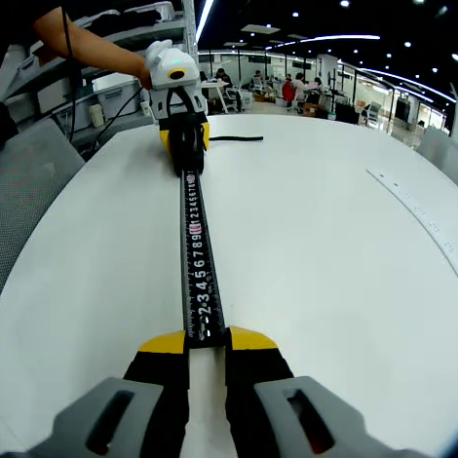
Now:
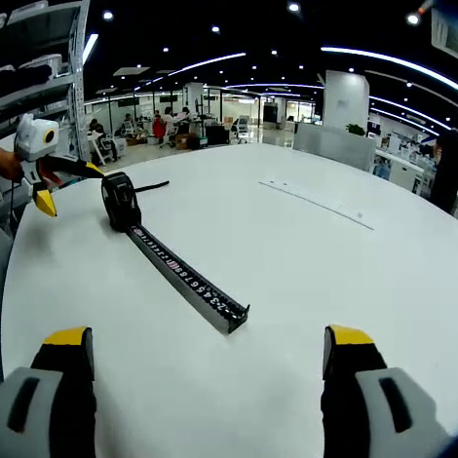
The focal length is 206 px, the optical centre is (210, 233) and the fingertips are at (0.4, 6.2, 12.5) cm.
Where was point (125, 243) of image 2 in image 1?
[175, 189]
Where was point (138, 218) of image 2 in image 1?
[200, 164]
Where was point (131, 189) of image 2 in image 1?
[195, 130]
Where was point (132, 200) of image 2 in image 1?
[194, 141]
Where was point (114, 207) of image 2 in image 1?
[176, 145]
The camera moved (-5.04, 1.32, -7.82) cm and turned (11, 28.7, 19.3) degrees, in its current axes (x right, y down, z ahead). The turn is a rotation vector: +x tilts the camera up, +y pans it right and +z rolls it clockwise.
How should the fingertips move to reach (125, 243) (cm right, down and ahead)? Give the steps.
Same point in image 1: (175, 189)
Lens distortion: small
With the camera's turn undone = (175, 189) rotated by (-11, -28.7, -19.3) degrees = (41, 261)
Shift in x = 41 - 125 = -84 px
Pixels from centre = 41 - 210 = -169 px
Depth = (focal length · move right - pixels from centre · move ahead) / shift = (206 · (-5.04) - (-169) · (-7.82)) / (-84) = (-1038.24 - 1321.58) / (-84) = -2359.82 / (-84) = 28.1 cm
Right of the camera ≈ -12.3 cm
Down from the camera ≈ 1.4 cm
Offset = (right, down, depth) - fingertips = (-12.3, 1.4, 28.1) - (0.4, 6.2, 12.5) = (-12.7, -4.8, 15.6) cm
Between the fingers? no
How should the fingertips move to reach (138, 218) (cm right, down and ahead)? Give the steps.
Same point in image 1: (200, 164)
Lens distortion: small
With the camera's turn undone = (200, 164) rotated by (-11, -28.7, -19.3) degrees = (68, 224)
Shift in x = 68 - 138 = -70 px
Pixels from centre = 68 - 210 = -142 px
Depth = (focal length · move right - pixels from centre · move ahead) / shift = (206 · (-5.04) - (-142) · (-7.82)) / (-70) = (-1038.24 - 1110.44) / (-70) = -2148.68 / (-70) = 30.7 cm
Right of the camera ≈ -11.1 cm
Down from the camera ≈ -2.3 cm
Offset = (right, down, depth) - fingertips = (-11.1, -2.3, 30.7) - (0.4, 6.2, 12.5) = (-11.5, -8.5, 18.2) cm
Between the fingers? no
